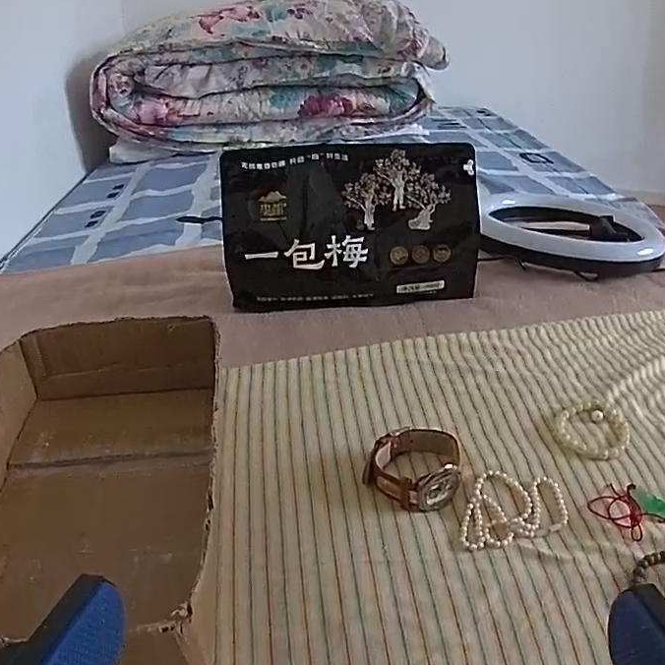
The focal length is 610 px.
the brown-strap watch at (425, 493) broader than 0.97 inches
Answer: Yes
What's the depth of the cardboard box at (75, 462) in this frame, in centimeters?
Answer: Roughly 38.3 centimeters
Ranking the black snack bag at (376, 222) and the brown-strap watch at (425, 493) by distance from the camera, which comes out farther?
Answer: The black snack bag
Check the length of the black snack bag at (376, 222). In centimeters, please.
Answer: Roughly 23.6 centimeters
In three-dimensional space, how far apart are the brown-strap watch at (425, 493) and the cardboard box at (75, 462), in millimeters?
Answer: Roughly 236 millimeters
